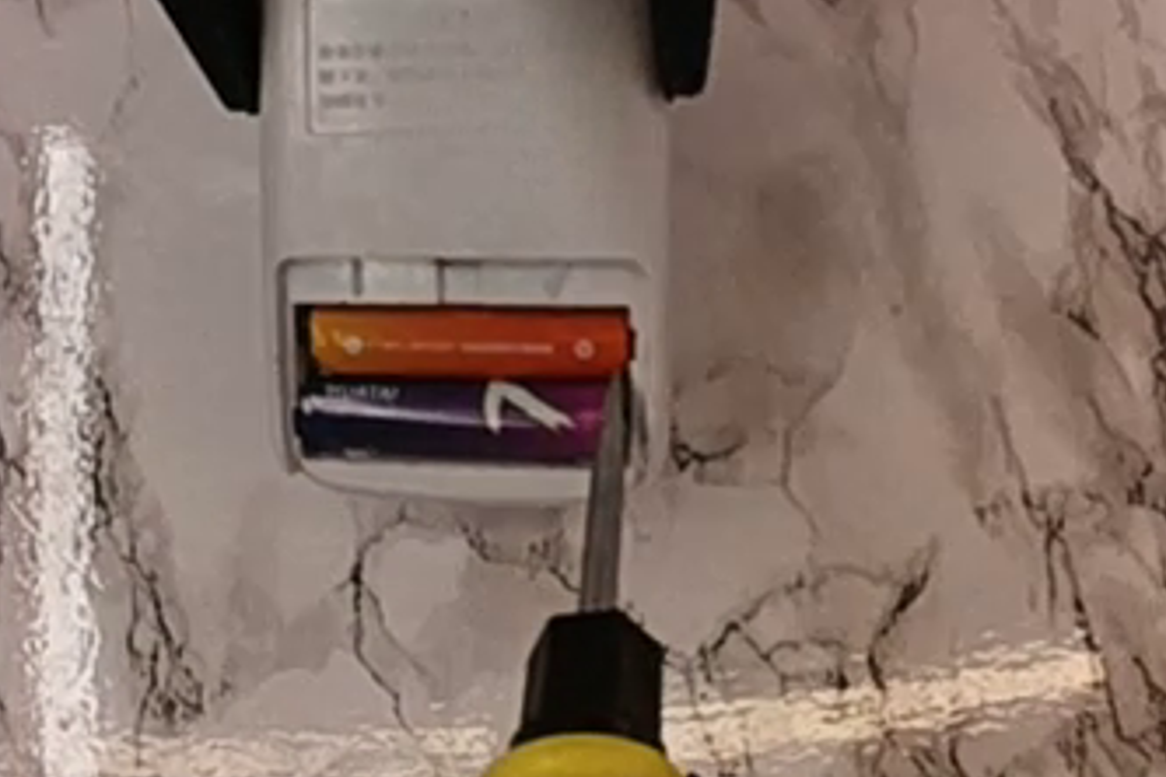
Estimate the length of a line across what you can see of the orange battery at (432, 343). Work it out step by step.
Actual span ≈ 4.2 cm
Opposite edges: (309, 343), (628, 343)
Span in pixels = 628 - 309 = 319 px
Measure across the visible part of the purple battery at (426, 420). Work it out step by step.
Actual span ≈ 4.1 cm
Opposite edges: (295, 417), (600, 424)
Span in pixels = √((600 - 295)² + (424 - 417)²) = 305 px
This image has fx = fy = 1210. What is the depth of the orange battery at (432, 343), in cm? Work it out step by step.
Distance = focal length × actual span / span in pixels = 1210 × 4.2 / 319 = 15.9 cm
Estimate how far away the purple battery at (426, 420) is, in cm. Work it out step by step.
Distance = focal length × actual span / span in pixels = 1210 × 4.1 / 305 = 16.3 cm
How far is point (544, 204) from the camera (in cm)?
15.1
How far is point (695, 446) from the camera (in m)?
0.210
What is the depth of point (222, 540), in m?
0.204
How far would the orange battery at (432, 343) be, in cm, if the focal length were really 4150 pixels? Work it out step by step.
Distance = focal length × actual span / span in pixels = 4150 × 4.2 / 319 = 54.6 cm
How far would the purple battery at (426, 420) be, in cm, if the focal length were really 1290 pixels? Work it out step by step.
Distance = focal length × actual span / span in pixels = 1290 × 4.1 / 305 = 17.3 cm
